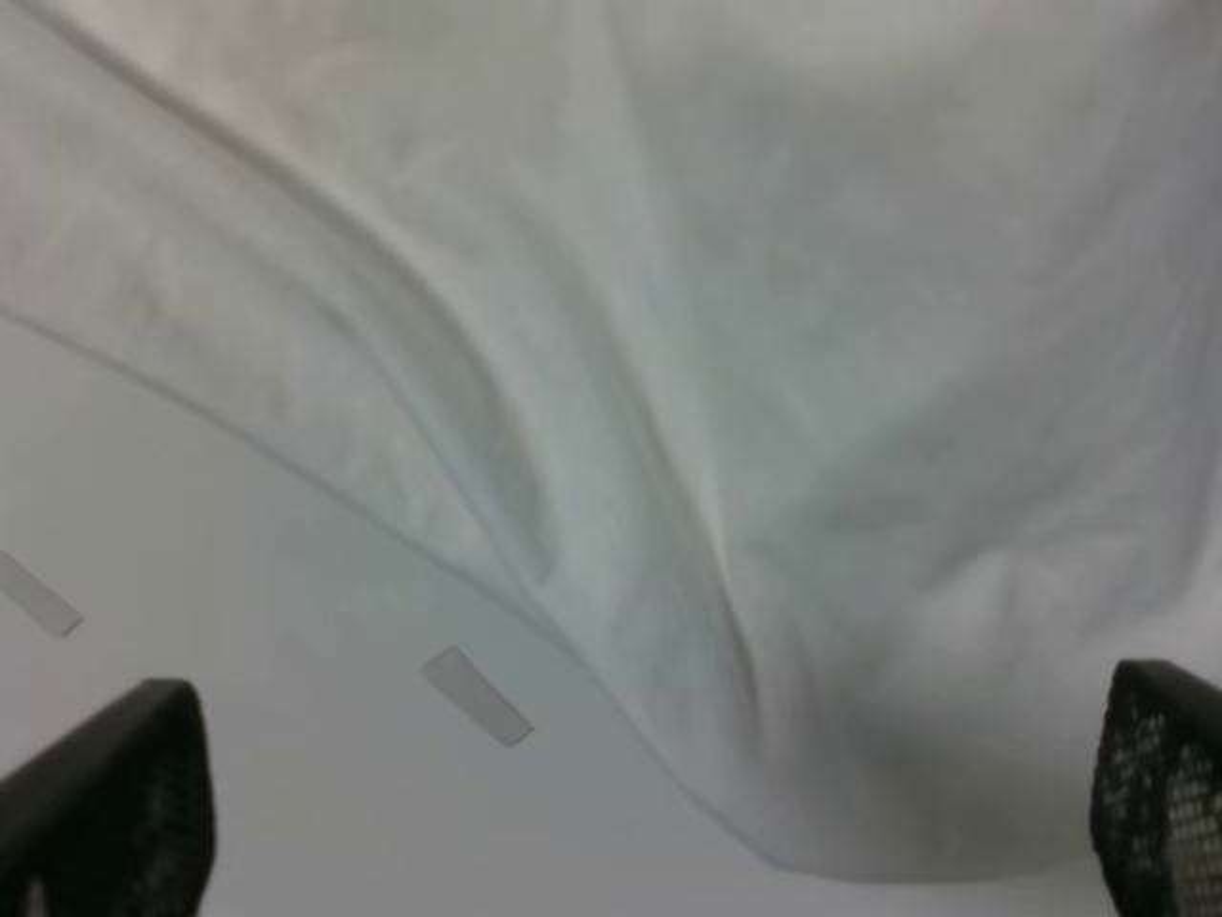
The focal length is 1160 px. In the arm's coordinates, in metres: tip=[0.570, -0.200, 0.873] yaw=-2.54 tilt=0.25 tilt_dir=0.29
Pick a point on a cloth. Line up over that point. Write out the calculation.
Cloth: pixel (726, 381)
Going straight down, the gripper lands at: (752, 415)
Gap right in the picture ≈ -0.005 m
Gap up in the picture ≈ 0.007 m
Picture right, in the arm's axes = (cos(yaw), sin(yaw)) = (cos(-2.54), sin(-2.54)) = (-0.824, -0.566)
Picture up, in the arm's axes = (-sin(yaw), cos(yaw)) = (0.566, -0.824)
Move = gap right × picture right + gap up × picture up = -0.005 × (-0.824, -0.566) + 0.007 × (0.566, -0.824) = (0.008, -0.003) m
New position = tip + move = (0.570, -0.200) + (0.008, -0.003) = (0.578, -0.203) m
Distance to move = √(0.008² + (-0.003)²) = 0.009 m
Lined up already (within 0.02 m)? 0.009 < 0.02, so yes
